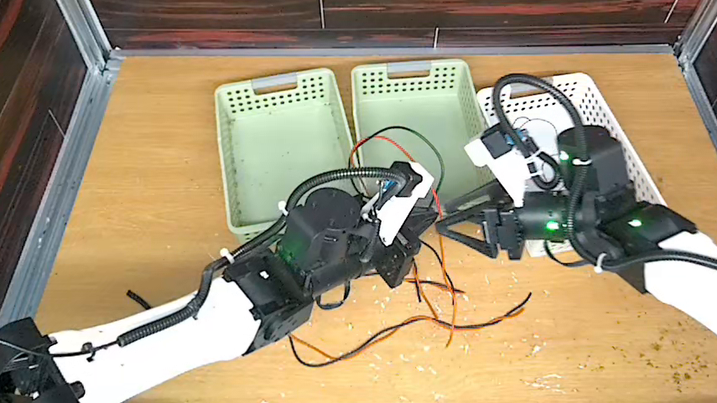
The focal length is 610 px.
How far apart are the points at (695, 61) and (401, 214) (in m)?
0.885
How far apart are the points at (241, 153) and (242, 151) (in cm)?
0.5
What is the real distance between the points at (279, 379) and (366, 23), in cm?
64.7
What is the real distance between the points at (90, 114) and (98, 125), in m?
0.063
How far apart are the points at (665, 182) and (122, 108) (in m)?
0.969
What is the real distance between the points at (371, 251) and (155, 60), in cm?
73.4
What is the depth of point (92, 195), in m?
1.034
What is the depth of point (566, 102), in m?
0.592
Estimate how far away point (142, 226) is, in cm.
98.8
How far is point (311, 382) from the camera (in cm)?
84.1
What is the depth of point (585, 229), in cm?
63.8
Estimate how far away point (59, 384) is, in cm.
44.3
